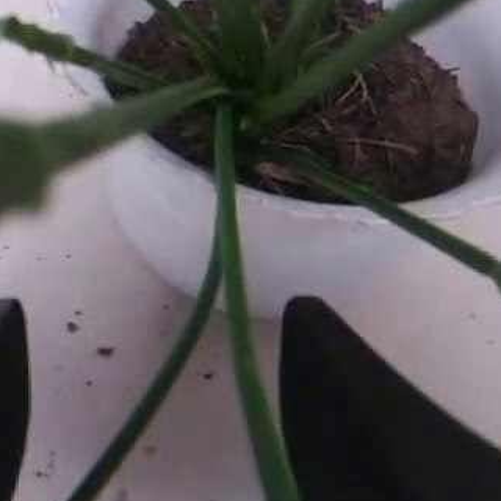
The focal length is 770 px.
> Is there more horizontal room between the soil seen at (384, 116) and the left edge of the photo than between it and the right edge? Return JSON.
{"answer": "yes"}
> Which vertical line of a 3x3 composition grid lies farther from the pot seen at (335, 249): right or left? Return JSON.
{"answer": "left"}
